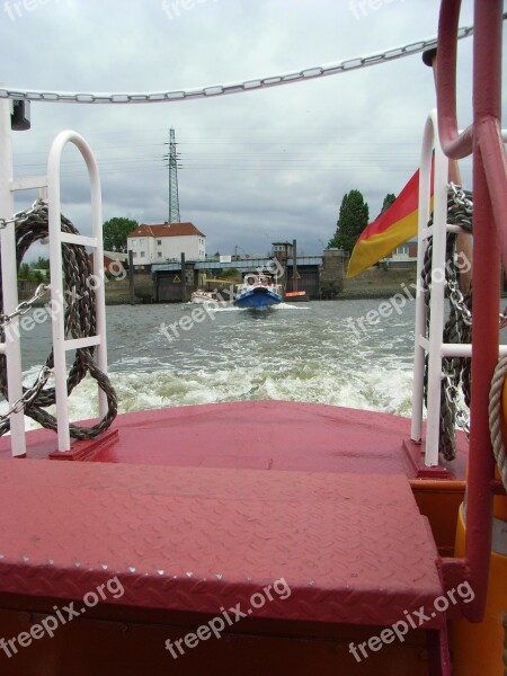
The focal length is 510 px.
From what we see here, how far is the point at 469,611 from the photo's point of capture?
1.03 m

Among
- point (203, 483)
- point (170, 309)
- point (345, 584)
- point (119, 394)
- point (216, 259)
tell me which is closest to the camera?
point (345, 584)

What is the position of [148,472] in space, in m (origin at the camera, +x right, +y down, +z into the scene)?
(-0.34, 0.44, 1.65)

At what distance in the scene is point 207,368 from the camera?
988cm

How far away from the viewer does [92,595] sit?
3.51 feet

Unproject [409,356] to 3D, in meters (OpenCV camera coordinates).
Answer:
(3.48, 0.41, 11.37)

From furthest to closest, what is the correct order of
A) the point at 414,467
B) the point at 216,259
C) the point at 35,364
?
1. the point at 216,259
2. the point at 35,364
3. the point at 414,467

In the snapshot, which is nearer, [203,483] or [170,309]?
[203,483]

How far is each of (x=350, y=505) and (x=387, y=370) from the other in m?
8.04

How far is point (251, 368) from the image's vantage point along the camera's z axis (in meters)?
9.70

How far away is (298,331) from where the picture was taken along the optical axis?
696 inches

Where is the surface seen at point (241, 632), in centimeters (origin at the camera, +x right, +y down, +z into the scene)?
(-3, 70, 121)

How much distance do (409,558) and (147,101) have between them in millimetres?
2179

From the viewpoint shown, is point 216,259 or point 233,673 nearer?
point 233,673

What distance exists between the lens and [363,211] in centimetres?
6062

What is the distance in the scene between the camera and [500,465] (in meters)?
0.87

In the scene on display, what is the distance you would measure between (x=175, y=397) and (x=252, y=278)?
37.3 meters

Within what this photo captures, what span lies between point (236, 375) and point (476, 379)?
303 inches

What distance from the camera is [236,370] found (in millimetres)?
9344

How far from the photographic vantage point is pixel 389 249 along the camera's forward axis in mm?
2398

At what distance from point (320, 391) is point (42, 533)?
649cm

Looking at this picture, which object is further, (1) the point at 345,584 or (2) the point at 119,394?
(2) the point at 119,394

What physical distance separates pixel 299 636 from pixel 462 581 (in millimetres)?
400
